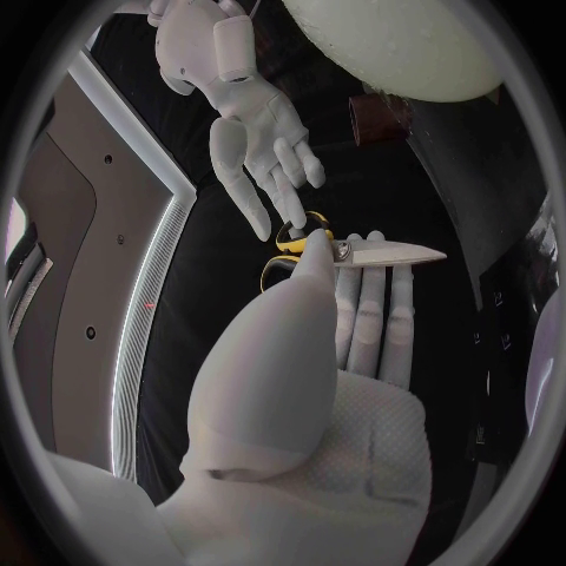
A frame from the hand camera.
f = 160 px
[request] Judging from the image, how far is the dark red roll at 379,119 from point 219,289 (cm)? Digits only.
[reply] 78.9
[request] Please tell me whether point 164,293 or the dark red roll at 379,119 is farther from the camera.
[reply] point 164,293
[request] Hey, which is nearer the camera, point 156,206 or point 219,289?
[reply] point 219,289
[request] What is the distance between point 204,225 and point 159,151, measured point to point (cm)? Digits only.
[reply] 76.0
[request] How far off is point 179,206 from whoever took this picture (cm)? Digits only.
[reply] 127.5
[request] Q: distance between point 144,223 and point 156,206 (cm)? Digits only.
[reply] 16.1
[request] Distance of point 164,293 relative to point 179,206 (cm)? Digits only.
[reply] 67.2
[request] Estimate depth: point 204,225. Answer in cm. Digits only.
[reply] 109.2
